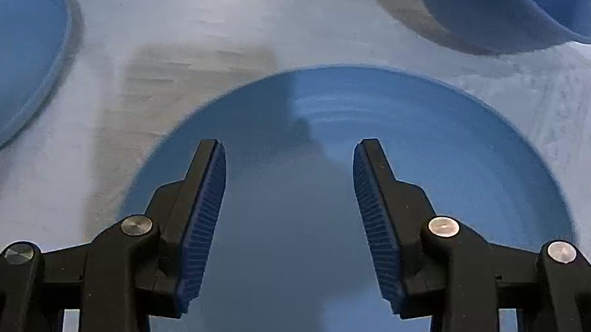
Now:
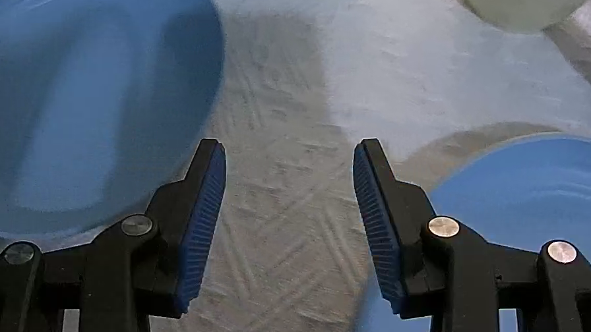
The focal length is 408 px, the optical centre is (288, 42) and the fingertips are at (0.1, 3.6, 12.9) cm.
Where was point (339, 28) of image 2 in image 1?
[168, 9]
